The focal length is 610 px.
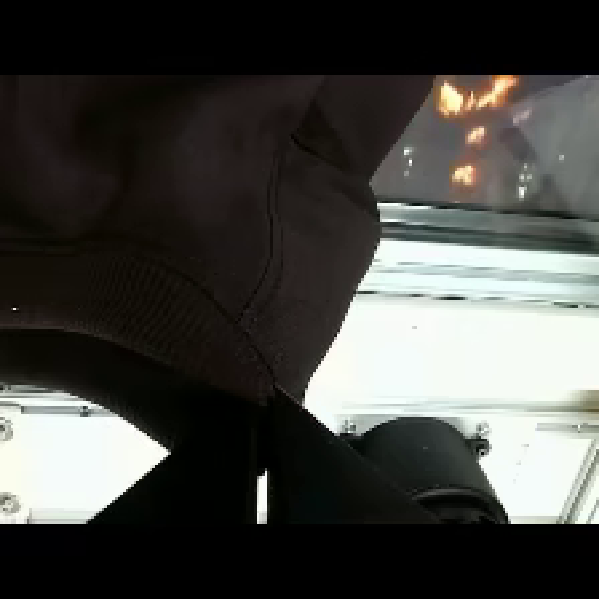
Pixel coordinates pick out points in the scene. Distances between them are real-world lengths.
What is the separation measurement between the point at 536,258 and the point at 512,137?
0.274 ft

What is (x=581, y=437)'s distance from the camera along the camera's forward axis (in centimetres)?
48.2

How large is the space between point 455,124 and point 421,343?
148mm

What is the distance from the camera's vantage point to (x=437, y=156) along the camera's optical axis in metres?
0.36

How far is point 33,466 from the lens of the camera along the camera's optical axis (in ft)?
1.51

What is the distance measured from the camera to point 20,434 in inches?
17.52

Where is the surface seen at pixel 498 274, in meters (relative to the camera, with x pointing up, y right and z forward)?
(0.039, 0.158, 0.406)

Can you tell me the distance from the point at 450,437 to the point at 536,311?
0.350ft

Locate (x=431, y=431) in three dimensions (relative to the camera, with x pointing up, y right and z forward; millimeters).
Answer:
(-72, 124, 444)

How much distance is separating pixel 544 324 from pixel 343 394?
14.7cm

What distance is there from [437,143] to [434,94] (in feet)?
0.09

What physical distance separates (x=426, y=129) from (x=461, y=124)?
0.80 inches

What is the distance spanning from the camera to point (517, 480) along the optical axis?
499 millimetres

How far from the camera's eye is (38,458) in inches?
18.02

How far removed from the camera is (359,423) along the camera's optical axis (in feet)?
1.50

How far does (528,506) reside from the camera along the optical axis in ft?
1.69

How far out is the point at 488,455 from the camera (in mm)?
482

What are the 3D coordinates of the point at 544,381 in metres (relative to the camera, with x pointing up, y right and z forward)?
(-0.036, 0.209, 0.451)
